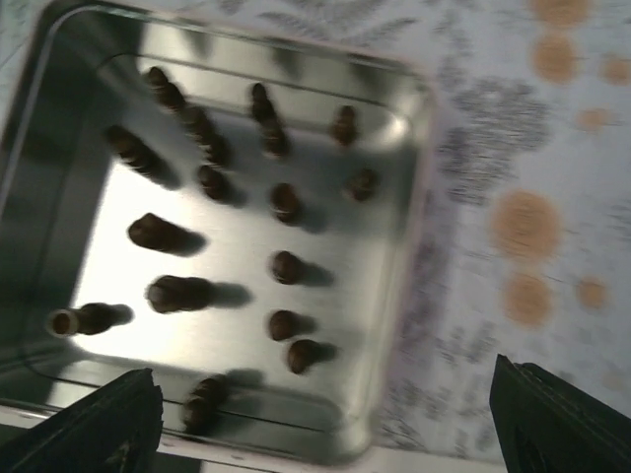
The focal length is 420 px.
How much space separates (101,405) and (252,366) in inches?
6.13

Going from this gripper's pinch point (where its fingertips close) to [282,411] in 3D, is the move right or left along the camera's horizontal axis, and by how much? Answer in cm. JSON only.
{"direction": "left", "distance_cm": 2.2}

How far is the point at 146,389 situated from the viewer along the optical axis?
3.54 inches

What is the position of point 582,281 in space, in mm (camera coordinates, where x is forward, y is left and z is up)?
(235, -152, -26)

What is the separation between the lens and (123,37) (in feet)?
0.747

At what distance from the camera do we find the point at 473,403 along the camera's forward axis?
0.740 feet

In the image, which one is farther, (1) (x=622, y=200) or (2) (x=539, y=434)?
(1) (x=622, y=200)

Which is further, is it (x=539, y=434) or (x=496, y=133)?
(x=496, y=133)

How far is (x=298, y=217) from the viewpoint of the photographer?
0.228 meters

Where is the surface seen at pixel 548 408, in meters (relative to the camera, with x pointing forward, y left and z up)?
(0.074, -0.042, -0.031)

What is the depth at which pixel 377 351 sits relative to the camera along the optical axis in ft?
0.732

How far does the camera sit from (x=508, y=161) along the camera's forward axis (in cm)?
24.3

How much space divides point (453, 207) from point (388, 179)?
0.040 metres

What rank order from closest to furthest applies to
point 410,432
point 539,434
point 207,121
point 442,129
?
point 539,434 < point 207,121 < point 410,432 < point 442,129

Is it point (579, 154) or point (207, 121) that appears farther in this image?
point (579, 154)

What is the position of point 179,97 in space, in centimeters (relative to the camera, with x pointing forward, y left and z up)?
(23.2, 7.3, 7.6)

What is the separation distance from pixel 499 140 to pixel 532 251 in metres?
0.067

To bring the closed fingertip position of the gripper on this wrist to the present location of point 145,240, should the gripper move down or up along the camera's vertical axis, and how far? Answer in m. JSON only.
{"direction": "up", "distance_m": 0.033}

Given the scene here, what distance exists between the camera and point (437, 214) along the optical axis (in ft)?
0.781

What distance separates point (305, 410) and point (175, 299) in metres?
0.093

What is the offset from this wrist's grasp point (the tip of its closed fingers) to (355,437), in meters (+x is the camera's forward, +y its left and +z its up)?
(0.113, -0.015, -0.065)

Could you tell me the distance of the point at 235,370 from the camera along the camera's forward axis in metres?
0.225

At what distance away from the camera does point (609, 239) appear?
9.38 inches

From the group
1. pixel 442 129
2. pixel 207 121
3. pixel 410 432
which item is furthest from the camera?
pixel 442 129

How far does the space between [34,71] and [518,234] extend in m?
0.257

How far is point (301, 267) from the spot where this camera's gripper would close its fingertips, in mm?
127

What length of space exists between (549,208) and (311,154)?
14.1cm
